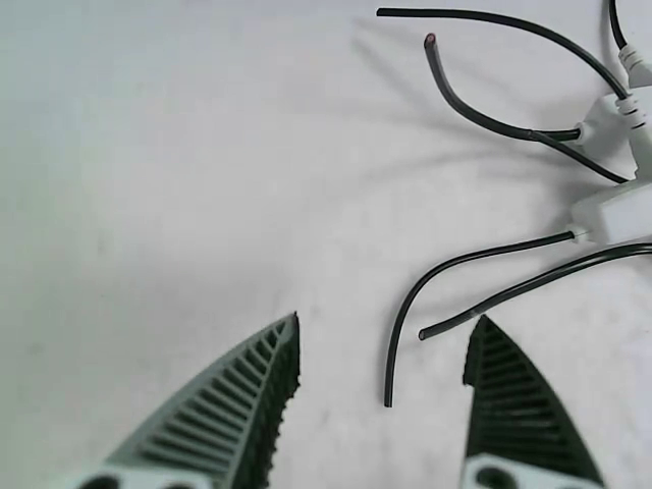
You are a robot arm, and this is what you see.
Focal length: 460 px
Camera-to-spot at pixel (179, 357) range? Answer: Depth: 18.4 centimetres.
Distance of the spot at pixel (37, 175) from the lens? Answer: It's 20.1 centimetres away.
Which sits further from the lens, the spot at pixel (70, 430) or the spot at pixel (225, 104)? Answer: The spot at pixel (225, 104) is the farther one.
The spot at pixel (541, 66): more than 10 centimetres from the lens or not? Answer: Yes
